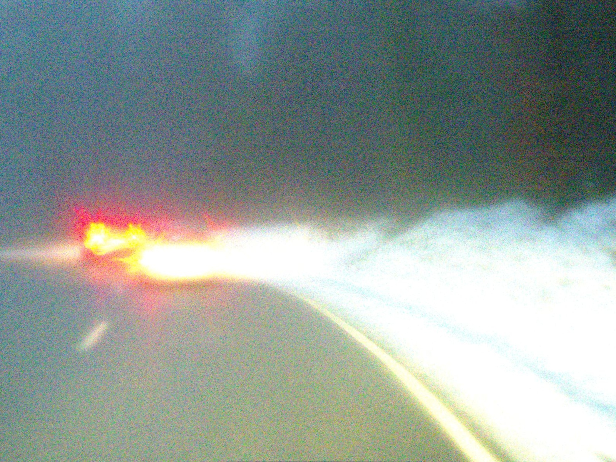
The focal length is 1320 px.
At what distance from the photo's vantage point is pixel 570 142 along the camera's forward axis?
2299 cm

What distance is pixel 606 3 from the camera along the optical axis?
75.5 feet

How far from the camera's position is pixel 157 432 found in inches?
353

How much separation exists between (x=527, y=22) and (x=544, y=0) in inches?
19.7

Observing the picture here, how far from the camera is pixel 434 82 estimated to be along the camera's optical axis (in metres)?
34.9

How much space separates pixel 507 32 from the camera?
23.5 meters

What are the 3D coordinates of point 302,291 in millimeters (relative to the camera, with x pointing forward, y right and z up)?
(25247, -96, -1154)

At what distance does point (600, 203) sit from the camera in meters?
21.0

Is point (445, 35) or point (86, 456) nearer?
point (86, 456)

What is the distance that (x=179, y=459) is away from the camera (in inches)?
317

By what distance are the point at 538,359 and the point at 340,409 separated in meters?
3.63

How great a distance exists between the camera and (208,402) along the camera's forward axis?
10.4 meters

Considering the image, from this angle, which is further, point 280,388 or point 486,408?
point 280,388

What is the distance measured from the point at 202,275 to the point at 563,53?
8844mm

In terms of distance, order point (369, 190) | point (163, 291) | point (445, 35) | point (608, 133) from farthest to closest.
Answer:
point (369, 190), point (445, 35), point (163, 291), point (608, 133)

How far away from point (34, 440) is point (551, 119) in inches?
607

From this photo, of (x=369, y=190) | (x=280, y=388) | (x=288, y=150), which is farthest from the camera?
(x=288, y=150)

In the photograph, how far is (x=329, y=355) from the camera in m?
13.8

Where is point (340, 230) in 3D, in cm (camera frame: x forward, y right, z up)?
(4507, 110, 4)

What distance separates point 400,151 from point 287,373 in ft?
81.1

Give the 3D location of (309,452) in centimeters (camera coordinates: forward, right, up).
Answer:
(818, 1, -137)

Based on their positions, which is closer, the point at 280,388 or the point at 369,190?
the point at 280,388

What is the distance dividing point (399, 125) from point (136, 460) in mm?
29825
